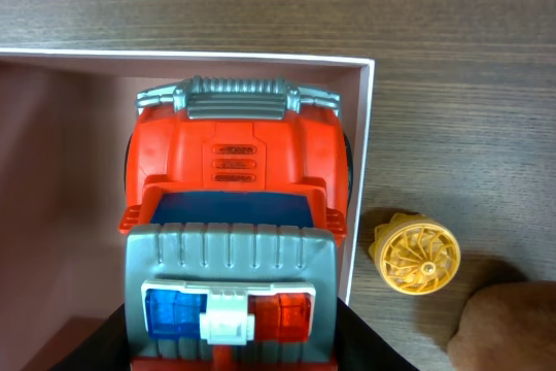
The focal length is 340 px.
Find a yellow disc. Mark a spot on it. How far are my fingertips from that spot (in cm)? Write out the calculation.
Where the fingertips would meet: pixel (237, 307), depth ≈ 9.5 cm
Yellow disc: pixel (413, 250), depth ≈ 21.4 cm
Forward = object depth - fingertip depth = 21.4 - 9.5 = 11.9 cm
Right of the fingertips ≈ 11.3 cm
Down from the fingertips ≈ 0.8 cm
Total distance = √(forward² + right² + down²) = √(11.9² + 11.3² + 0.8²) = 16.4 cm
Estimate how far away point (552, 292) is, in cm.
19.8
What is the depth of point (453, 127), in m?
0.221
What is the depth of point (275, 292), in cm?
6.0
